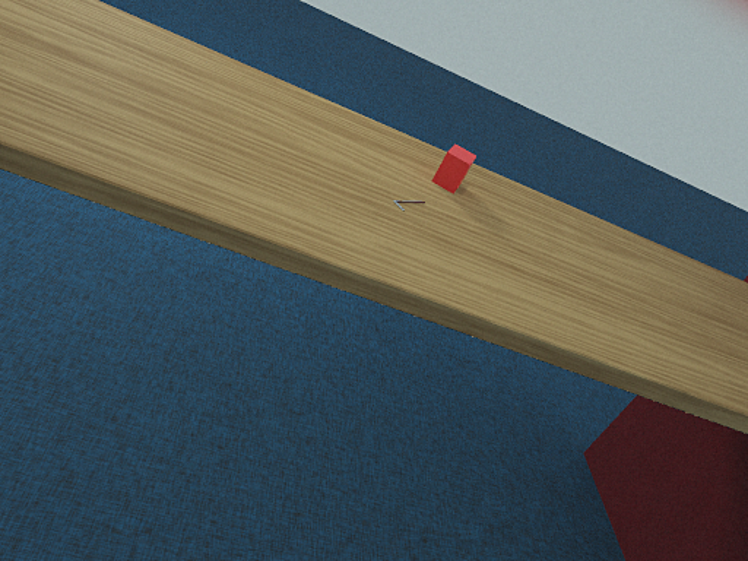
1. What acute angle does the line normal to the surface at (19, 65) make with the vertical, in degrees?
roughly 0 degrees
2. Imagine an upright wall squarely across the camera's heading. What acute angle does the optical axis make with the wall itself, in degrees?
roughly 60 degrees
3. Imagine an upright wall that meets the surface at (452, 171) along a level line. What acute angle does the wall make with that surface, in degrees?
roughly 0 degrees
